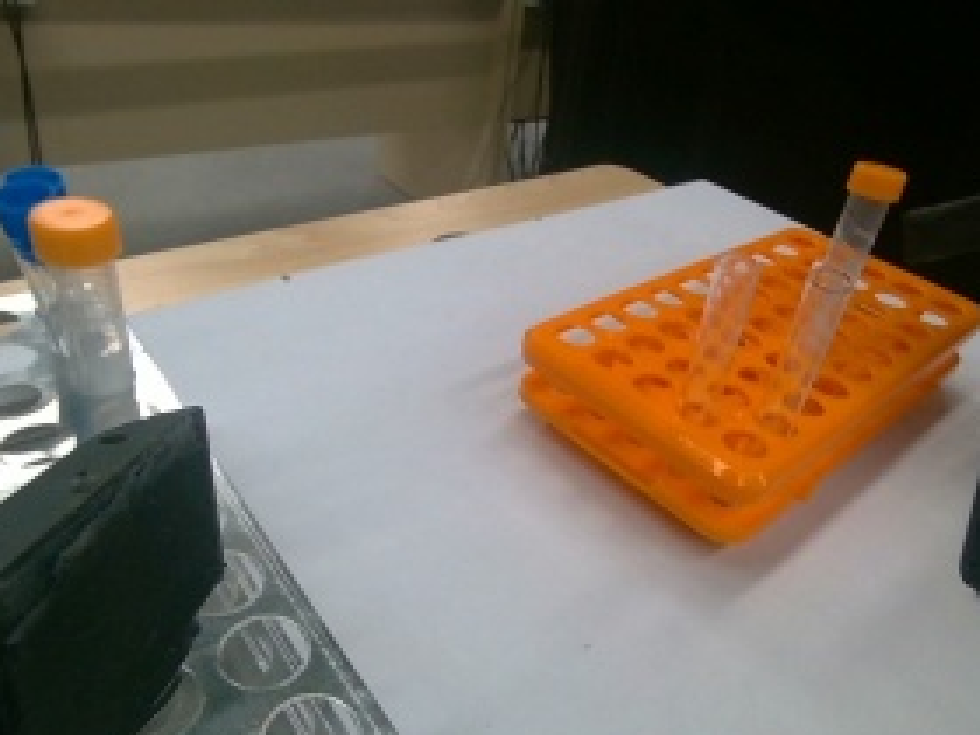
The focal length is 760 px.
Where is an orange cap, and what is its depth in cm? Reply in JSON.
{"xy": [71, 222], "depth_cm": 19.4}
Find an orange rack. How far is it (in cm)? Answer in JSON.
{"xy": [726, 463], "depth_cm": 27.9}
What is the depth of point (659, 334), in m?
0.347
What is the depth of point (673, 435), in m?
0.291
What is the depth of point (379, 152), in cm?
232.7
